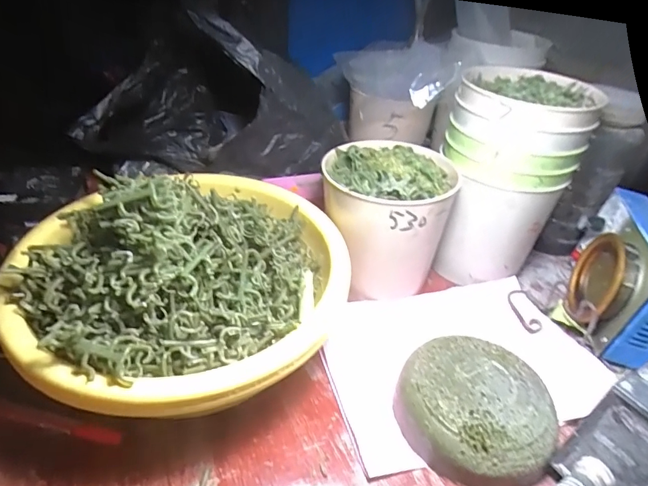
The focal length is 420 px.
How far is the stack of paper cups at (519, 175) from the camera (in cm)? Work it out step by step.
Edge pixels: (540, 70), (463, 284)
True size ≈ 21.3 cm
Size in pixels = √((540 − 463)² + (284 − 70)²) = 227 px
Distance = focal length × true size / size in pixels = 420 × 21.3 / 227 = 39.4 cm
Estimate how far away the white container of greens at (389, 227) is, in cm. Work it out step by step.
Edge pixels: (390, 141), (390, 299)
True size ≈ 14.4 cm
Size in pixels = 299 − 141 = 158 px
Distance = focal length × true size / size in pixels = 420 × 14.4 / 158 = 38.3 cm
